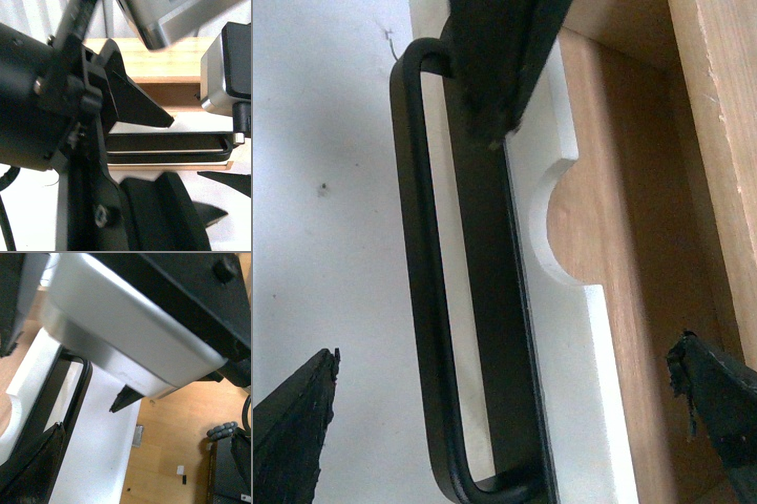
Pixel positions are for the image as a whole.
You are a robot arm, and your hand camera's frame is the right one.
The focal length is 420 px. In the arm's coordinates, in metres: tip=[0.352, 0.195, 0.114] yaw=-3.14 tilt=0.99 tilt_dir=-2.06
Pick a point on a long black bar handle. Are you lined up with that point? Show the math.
Long black bar handle: pixel (422, 285)
Going straight down, the gripper lands at: (274, 369)
Offset right in the image ≈ 0.004 m
Offset up in the image ≈ 0.024 m
Image right, in the arm's axes = (cos(yaw), sin(yaw)) = (cos(-3.14), sin(-3.14)) = (-1.000, -0.002)
Image up, in the arm's axes = (-sin(yaw), cos(yaw)) = (0.002, -1.000)
Move = offset right * image right + offset up * image up = 0.004 * (-1.000, -0.002) + 0.024 * (0.002, -1.000) = (-0.004, -0.024) m
Target = tip + move = (0.352, 0.195) + (-0.004, -0.024) = (0.348, 0.171) m
Distance to move = sqrt((-0.004)^2 + (-0.024)^2) = 0.024 m
Lined up (within 0.02 m)? 0.024 >= 0.02, so no
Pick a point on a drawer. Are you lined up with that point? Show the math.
Drawer: pixel (331, 210)
Going straight down, the gripper lands at: (274, 369)
Offset right in the image ≈ 0.022 m
Offset up in the image ≈ 0.109 m
Image right, in the arm's axes = (cos(yaw), sin(yaw)) = (cos(-3.14), sin(-3.14)) = (-1.000, -0.002)
Image up, in the arm's axes = (-sin(yaw), cos(yaw)) = (0.002, -1.000)
Move = offset right * image right + offset up * image up = 0.022 * (-1.000, -0.002) + 0.109 * (0.002, -1.000) = (-0.022, -0.109) m
Target = tip + move = (0.352, 0.195) + (-0.022, -0.109) = (0.330, 0.086) m
Distance to move = sqrt((-0.022)^2 + (-0.109)^2) = 0.111 m
Lined up (within 0.02 m)? 0.111 >= 0.02, so no
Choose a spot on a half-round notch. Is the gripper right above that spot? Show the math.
Half-round notch: pixel (561, 225)
Going straight down, the gripper lands at: (274, 369)
Offset right in the image ≈ 0.103 m
Offset up in the image ≈ 0.077 m
Image right, in the arm's axes = (cos(yaw), sin(yaw)) = (cos(-3.14), sin(-3.14)) = (-1.000, -0.002)
Image up, in the arm's axes = (-sin(yaw), cos(yaw)) = (0.002, -1.000)
Move = offset right * image right + offset up * image up = 0.103 * (-1.000, -0.002) + 0.077 * (0.002, -1.000) = (-0.103, -0.077) m
Target = tip + move = (0.352, 0.195) + (-0.103, -0.077) = (0.249, 0.118) m
Distance to move = sqrt((-0.103)^2 + (-0.077)^2) = 0.129 m
Lined up (within 0.02 m)? 0.129 >= 0.02, so no
